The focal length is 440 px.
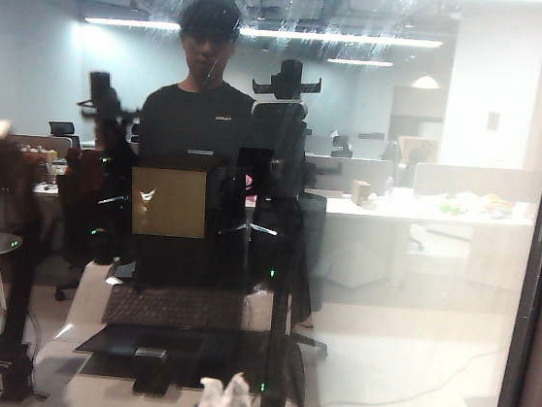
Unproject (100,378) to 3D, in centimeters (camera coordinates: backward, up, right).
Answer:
(-113.5, -45.1, -43.9)

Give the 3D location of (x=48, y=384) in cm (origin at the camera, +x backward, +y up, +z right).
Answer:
(-110.4, -45.4, -55.9)

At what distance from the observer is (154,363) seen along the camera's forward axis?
1066 millimetres

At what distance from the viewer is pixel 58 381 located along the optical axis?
111.4cm

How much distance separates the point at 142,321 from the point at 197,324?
0.570 ft

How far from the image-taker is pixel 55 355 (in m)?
1.22

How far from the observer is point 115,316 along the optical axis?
1388 mm

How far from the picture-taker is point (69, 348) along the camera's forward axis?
1250 millimetres

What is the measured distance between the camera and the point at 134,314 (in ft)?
4.56

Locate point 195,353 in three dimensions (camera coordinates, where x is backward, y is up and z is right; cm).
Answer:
(-119.8, -40.8, -20.5)

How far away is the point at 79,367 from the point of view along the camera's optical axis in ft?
3.84

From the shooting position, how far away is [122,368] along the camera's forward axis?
3.815 ft

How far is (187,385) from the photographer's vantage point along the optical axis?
1.15 m
